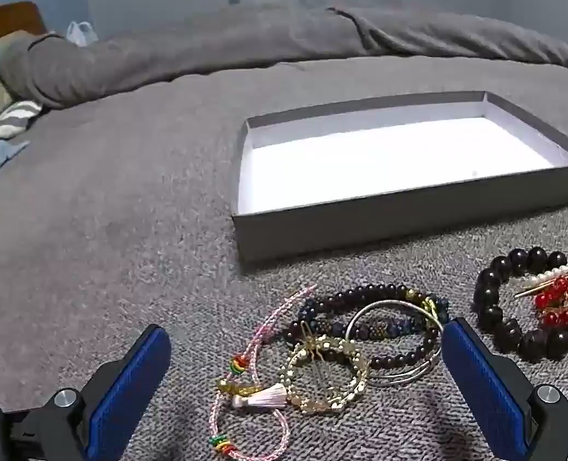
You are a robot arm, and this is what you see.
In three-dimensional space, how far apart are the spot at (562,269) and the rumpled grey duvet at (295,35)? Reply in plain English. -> I'd say 734 mm.
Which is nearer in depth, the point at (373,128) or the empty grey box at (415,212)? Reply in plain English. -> Going with the empty grey box at (415,212).
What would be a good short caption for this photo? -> Bracelets beside an empty box
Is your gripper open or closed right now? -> It's open
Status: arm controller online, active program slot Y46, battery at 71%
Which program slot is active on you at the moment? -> Y46
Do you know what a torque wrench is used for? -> It tightens a bolt or nut to a specific torque.
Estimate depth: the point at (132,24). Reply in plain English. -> I'd estimate 1837 mm.
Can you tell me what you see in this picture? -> An open, empty dark grey box with a white inside sits on a grey bedspread, with a pile of beaded bracelets and other jewellery in front of it and two blue-padded gripper fingers at the bottom.
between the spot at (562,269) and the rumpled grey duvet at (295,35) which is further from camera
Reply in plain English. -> That's the rumpled grey duvet.
